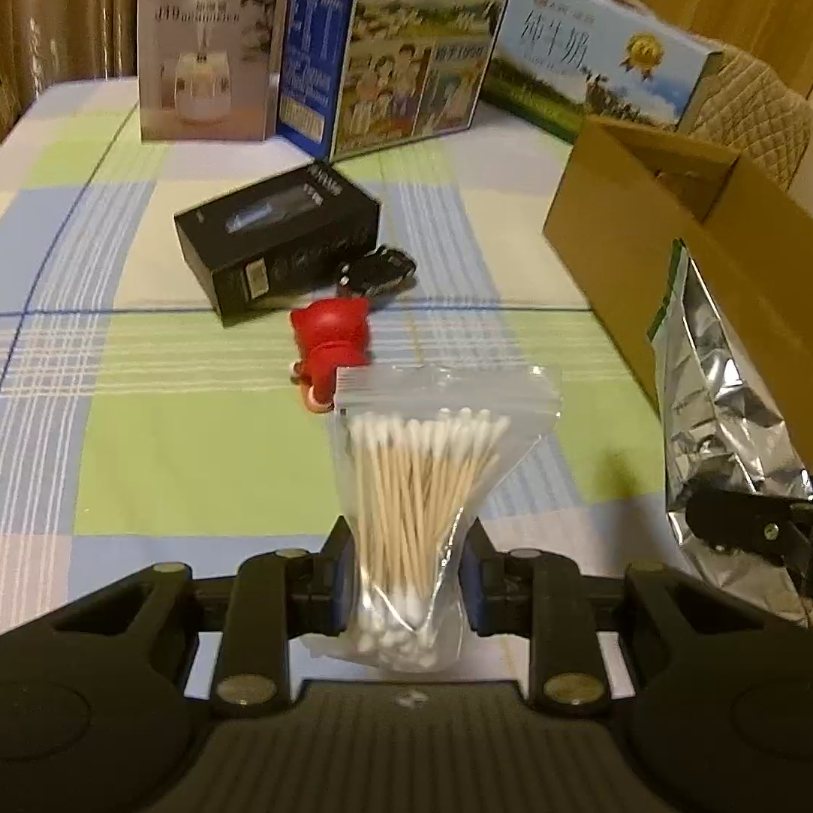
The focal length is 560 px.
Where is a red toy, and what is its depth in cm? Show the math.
Pixel: (333, 326)
Endpoints: (329, 298), (329, 410)
Span in the image = 410 - 298 = 112 px
Physical span: about 6.8 cm
Distance from the camera = focal length * physical span / span in the image = 560 * 6.8 / 112 = 34.0 cm
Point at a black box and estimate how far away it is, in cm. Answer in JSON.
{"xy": [283, 235], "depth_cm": 35.0}
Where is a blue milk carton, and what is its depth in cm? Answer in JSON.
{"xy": [395, 4], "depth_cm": 41.4}
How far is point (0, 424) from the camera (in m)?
0.277
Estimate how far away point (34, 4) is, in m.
0.972
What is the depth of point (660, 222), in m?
0.350
